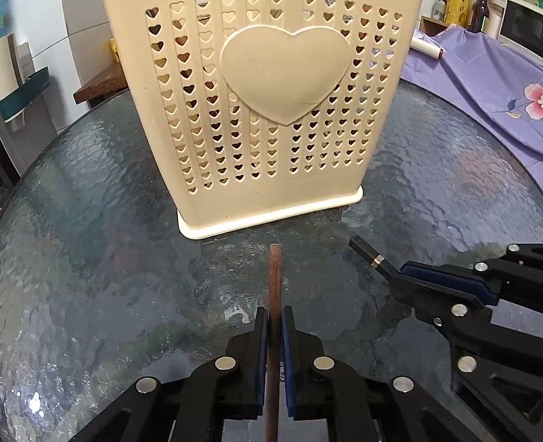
What distance separates point (294,38) from point (179,289) in cm? Format: JSON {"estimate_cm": 14.0}
How far does the camera sit from point (309,342) in cm? Format: JSON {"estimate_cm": 9.0}
Calculate the distance from point (408,88) to point (151,75). Use cm. Format: JSON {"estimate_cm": 49.7}
